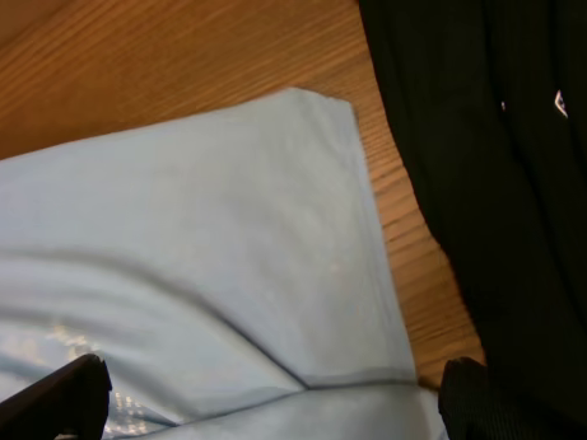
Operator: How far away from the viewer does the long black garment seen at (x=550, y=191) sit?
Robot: Approximately 9.3 inches.
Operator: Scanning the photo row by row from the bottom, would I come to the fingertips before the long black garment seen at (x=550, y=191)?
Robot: Yes.
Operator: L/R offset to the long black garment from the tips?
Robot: 6.2 inches to the right.
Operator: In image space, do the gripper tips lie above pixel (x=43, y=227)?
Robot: No.
